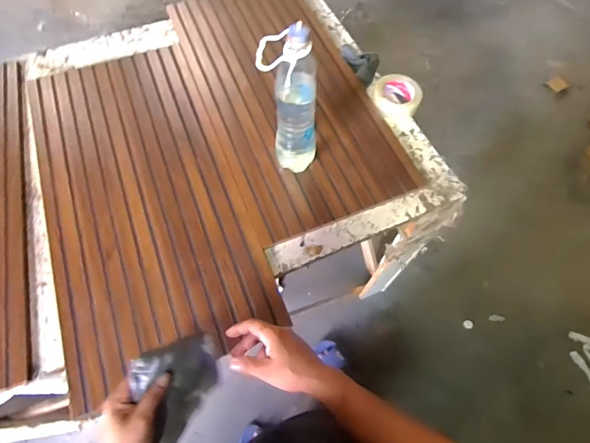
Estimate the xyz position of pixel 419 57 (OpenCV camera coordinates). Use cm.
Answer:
(74.0, -97.0, 204.2)

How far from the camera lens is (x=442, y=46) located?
1.988 m

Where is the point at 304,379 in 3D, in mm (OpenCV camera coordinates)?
(11, 186, 406)

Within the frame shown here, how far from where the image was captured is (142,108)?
31.22 inches

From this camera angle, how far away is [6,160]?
71.4 cm

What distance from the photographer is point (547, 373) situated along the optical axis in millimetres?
1426

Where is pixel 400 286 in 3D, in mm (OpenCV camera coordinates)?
(433, 267, 1415)

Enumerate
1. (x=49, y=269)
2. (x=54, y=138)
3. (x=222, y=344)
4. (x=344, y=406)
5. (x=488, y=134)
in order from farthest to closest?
(x=488, y=134) → (x=54, y=138) → (x=49, y=269) → (x=222, y=344) → (x=344, y=406)

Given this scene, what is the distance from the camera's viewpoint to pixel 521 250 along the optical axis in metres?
1.690

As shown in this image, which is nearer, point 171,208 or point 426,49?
point 171,208

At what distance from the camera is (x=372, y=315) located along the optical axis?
1.422m

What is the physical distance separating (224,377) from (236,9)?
3.928 ft

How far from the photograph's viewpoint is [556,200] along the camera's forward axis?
1.723 meters

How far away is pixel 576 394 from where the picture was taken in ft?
4.514

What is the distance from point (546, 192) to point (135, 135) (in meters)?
1.889

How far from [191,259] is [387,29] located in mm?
1991

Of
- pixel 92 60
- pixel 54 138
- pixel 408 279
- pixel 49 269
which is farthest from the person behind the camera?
pixel 408 279

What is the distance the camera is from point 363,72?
2.799 feet

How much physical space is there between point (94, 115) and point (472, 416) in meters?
1.433

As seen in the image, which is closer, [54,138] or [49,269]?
[49,269]

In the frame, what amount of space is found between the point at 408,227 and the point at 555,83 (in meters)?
1.875

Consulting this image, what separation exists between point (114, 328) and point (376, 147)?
0.623m

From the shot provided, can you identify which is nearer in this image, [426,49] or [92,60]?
[92,60]
